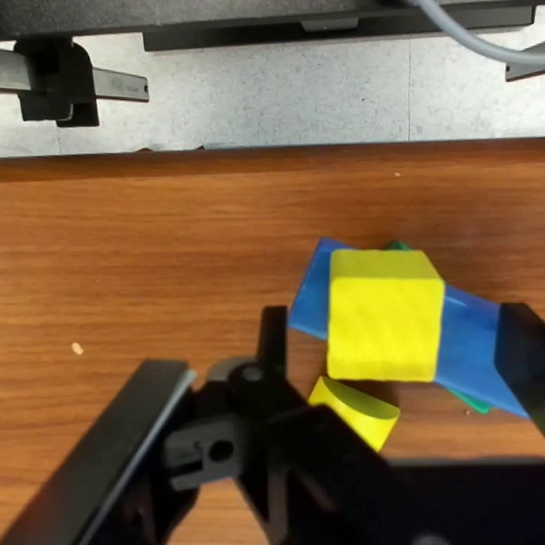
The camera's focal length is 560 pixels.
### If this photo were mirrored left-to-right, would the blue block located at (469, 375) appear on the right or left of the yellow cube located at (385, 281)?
left

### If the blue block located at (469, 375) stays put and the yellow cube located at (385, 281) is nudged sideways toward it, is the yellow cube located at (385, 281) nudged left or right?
right

